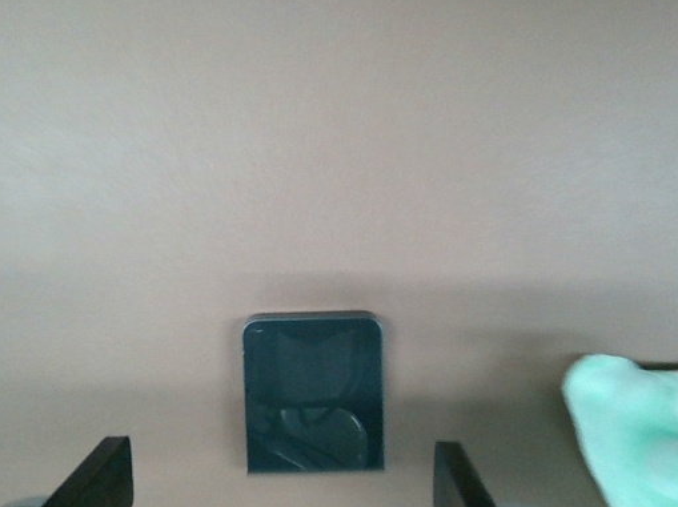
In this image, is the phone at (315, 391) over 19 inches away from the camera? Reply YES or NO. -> NO
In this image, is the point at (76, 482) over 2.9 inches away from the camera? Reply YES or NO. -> YES
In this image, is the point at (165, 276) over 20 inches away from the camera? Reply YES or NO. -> NO
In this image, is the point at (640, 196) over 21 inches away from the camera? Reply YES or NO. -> NO
